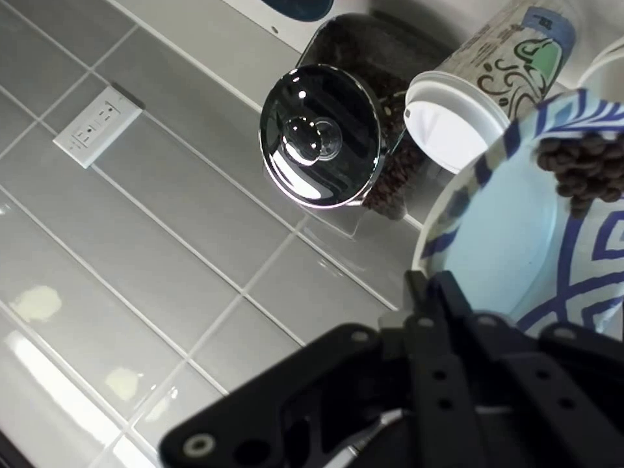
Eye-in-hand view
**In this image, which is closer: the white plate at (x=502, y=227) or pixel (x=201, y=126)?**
The white plate at (x=502, y=227).

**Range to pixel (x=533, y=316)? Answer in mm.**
Around 210 millimeters.

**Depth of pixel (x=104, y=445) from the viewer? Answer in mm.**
Around 584 millimeters.

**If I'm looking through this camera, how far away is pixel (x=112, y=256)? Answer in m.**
Around 0.642 meters.

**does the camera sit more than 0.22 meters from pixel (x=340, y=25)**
Yes.

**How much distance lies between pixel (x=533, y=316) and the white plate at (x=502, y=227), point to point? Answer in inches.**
Around 1.9 inches.

